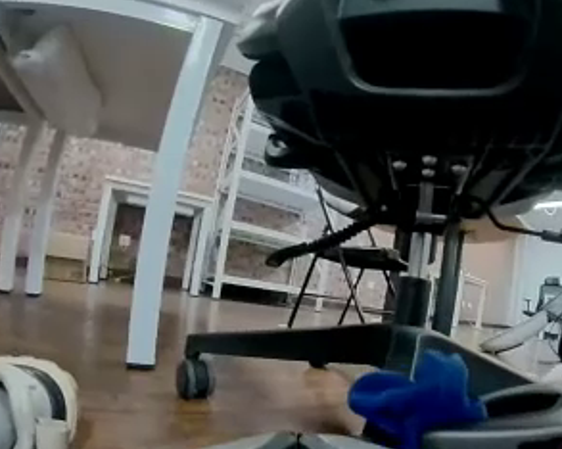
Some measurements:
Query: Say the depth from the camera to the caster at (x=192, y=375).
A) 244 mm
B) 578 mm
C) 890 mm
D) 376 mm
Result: D
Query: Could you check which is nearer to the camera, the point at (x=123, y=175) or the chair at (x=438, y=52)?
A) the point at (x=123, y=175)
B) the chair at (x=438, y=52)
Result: B
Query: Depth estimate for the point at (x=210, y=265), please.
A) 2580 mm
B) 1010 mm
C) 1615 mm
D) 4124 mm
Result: A
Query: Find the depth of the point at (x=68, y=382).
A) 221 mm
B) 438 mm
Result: A
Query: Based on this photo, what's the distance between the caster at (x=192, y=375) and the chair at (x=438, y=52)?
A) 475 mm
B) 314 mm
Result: A
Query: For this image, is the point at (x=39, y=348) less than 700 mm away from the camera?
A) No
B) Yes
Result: B
